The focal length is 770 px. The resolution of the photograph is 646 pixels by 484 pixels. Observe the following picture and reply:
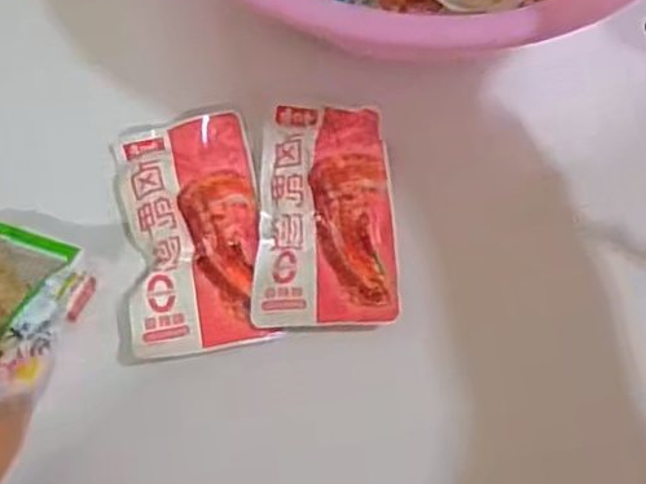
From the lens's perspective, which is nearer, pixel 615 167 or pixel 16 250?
pixel 16 250

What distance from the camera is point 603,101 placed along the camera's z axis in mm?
479

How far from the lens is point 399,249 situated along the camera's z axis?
1.413 feet

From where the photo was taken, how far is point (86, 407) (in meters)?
0.397

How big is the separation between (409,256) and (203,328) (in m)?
0.116

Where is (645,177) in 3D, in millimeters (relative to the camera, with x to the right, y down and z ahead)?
(205, -40, 471)

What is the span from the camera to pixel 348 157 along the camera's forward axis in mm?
448

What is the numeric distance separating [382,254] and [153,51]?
191mm

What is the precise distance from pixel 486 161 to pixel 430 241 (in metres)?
0.059

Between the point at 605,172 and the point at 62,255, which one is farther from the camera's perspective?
the point at 605,172

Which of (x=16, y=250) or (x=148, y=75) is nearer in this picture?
(x=16, y=250)

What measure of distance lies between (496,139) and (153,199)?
200 millimetres

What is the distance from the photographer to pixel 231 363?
0.415 meters

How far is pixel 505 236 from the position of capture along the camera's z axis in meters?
0.432

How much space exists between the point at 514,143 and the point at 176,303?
21.2cm

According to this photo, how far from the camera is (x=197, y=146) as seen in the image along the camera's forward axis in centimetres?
45.5

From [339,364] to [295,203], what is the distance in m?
0.093

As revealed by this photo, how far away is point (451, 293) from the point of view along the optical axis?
424mm

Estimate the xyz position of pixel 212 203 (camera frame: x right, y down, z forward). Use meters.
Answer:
(-0.061, -0.023, 0.441)

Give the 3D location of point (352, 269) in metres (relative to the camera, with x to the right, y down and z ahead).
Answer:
(0.017, 0.014, 0.428)

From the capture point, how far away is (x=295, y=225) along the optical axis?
439mm
